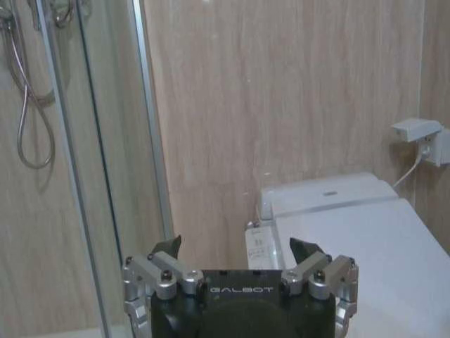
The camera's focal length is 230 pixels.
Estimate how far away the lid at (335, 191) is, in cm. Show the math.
Physical span ≈ 40.7 cm
Opposite edges: (258, 204), (387, 183)
Span in pixels = √((387 - 258)² + (204 - 183)²) = 131 px
Distance = focal length × physical span / span in pixels = 230 × 40.7 / 131 = 71.5 cm
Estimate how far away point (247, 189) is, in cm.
95.4
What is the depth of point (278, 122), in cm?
91.8
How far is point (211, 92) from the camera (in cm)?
91.6
